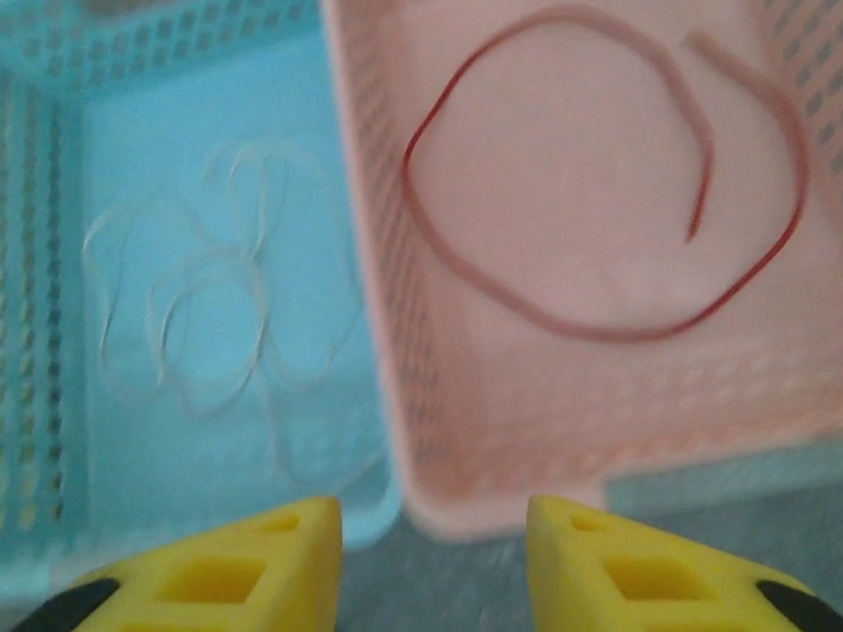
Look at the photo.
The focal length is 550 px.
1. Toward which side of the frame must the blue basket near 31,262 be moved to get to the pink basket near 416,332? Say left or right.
Right.
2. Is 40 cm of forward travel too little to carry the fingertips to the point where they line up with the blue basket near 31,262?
No.
